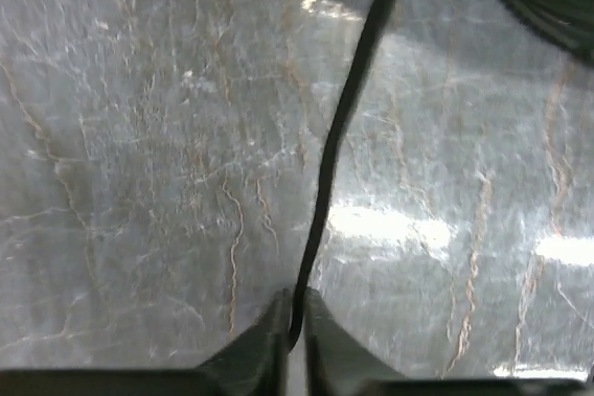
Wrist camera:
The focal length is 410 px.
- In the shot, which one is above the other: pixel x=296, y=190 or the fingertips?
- Pixel x=296, y=190
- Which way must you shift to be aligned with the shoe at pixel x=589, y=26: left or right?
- Right
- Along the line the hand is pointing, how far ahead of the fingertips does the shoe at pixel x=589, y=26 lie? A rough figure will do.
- 0.04 metres
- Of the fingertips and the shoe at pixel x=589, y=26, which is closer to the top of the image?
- The shoe at pixel x=589, y=26
